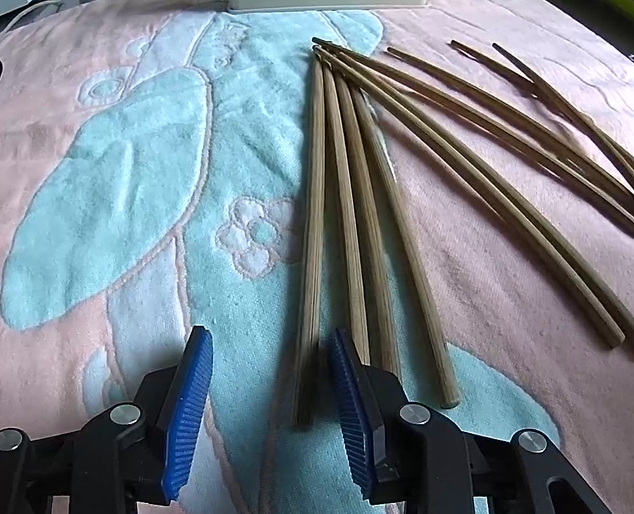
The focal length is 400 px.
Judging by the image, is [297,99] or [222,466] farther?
[297,99]

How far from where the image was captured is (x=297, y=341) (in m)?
0.131

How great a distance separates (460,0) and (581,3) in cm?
43.7

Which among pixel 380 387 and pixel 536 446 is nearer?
pixel 536 446

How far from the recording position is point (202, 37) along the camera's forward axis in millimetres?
278

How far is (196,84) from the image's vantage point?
22.9 cm

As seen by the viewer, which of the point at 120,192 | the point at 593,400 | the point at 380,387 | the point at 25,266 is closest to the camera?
the point at 380,387

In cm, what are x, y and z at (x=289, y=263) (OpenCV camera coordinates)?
(-1.0, 0.2, 15.2)

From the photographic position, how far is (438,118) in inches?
8.19

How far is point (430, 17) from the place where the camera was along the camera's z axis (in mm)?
309

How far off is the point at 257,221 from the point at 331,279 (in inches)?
1.60

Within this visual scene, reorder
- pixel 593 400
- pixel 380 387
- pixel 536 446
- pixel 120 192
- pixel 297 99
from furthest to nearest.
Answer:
pixel 297 99, pixel 120 192, pixel 593 400, pixel 380 387, pixel 536 446

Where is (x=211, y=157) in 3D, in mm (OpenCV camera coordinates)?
(-51, -48, 186)

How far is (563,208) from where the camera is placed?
0.559 ft

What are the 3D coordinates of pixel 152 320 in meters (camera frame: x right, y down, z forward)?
(-0.059, 0.024, 0.135)

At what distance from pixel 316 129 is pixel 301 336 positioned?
107mm

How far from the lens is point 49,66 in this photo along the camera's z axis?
10.54 inches

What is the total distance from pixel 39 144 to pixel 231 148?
12.8 centimetres

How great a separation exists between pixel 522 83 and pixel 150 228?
0.834 ft

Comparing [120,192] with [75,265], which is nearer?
[75,265]

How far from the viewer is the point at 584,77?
26.0cm

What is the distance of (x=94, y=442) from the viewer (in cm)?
6.3

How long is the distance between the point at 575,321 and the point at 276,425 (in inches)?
4.71
